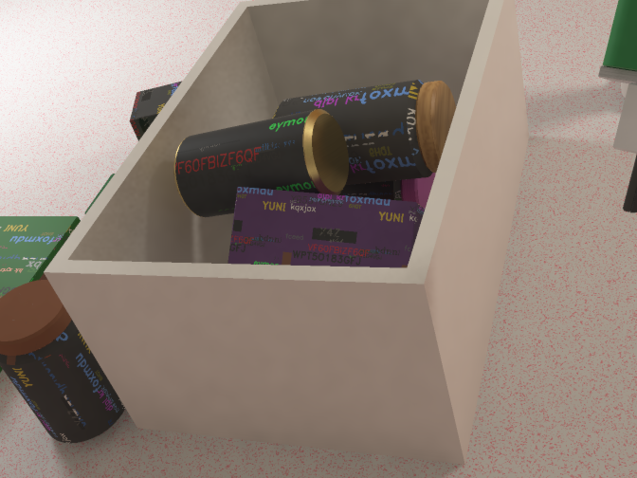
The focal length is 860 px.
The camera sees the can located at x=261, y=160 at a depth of sixty-two centimetres.
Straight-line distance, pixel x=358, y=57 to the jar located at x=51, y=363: forty-one centimetres.
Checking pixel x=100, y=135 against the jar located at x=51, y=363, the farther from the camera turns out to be pixel x=100, y=135.
